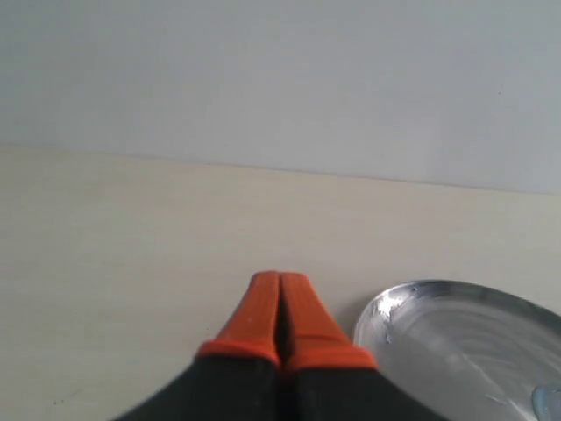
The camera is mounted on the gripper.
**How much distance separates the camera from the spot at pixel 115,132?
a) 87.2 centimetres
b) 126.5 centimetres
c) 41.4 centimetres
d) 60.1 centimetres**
d

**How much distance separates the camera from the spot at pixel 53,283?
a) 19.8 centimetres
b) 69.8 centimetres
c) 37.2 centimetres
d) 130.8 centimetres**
c

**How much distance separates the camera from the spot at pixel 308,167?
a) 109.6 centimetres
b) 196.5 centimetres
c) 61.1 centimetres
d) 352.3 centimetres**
c

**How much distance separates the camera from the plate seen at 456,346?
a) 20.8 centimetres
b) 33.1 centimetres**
b

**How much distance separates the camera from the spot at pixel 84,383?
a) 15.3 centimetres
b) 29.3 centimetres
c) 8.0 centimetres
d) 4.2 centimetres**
b

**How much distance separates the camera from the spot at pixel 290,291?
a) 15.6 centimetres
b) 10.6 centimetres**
b

